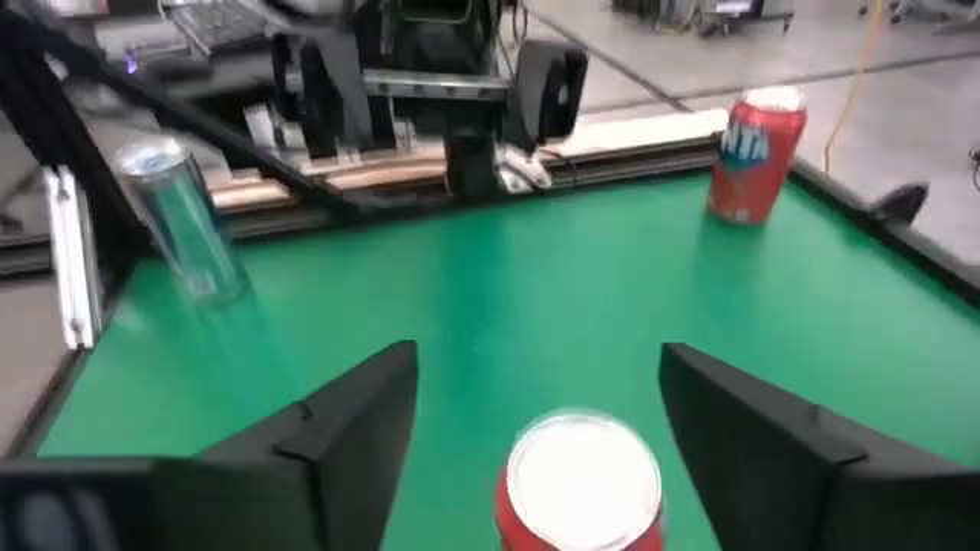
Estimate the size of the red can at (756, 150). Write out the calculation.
True span ≈ 13.0 cm
Edges: (733, 220), (778, 87)
Apparent span = √((778 − 733)² + (220 − 87)²) = 140 px
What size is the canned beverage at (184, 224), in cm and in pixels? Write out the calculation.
True span ≈ 14.5 cm
Edges: (143, 142), (222, 300)
Apparent span = √((222 − 143)² + (300 − 142)²) = 177 px
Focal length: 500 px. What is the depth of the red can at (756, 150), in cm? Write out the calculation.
Depth = focal length × true span ÷ apparent span = 500 × 13.0 ÷ 140 = 46.4 cm
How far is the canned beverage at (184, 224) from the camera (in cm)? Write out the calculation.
Depth = focal length × true span ÷ apparent span = 500 × 14.5 ÷ 177 = 41.0 cm
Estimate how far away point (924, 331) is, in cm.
39.2
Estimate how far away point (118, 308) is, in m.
0.45
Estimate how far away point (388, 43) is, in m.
0.29
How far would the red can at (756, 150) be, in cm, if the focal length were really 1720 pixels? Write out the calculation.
Depth = focal length × true span ÷ apparent span = 1720 × 13.0 ÷ 140 = 159.7 cm
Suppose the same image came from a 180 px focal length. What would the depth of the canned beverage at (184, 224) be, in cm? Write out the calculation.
Depth = focal length × true span ÷ apparent span = 180 × 14.5 ÷ 177 = 14.7 cm
